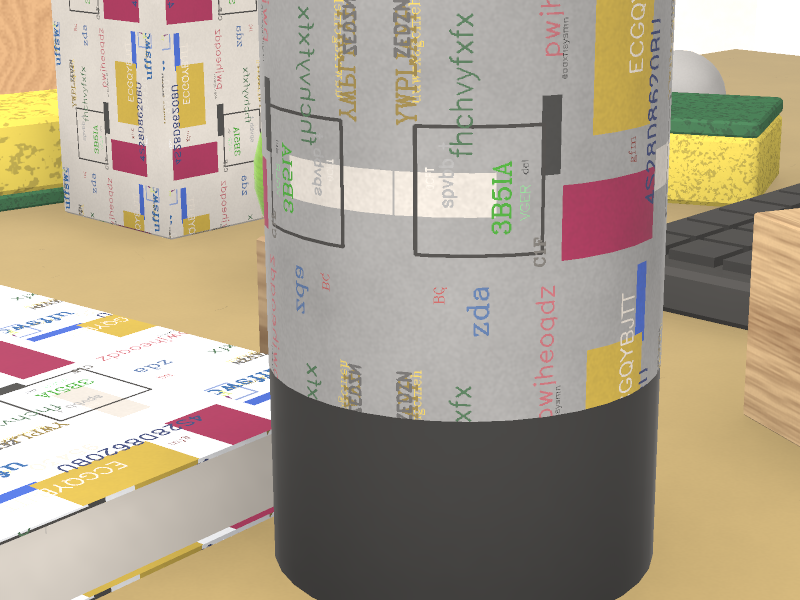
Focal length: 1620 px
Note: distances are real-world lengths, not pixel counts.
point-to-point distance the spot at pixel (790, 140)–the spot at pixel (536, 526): 498 mm
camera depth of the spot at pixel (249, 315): 481 mm
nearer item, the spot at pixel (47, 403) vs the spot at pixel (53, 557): The spot at pixel (53, 557)
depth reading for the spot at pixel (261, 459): 337 mm
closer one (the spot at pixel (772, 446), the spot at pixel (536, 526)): The spot at pixel (536, 526)
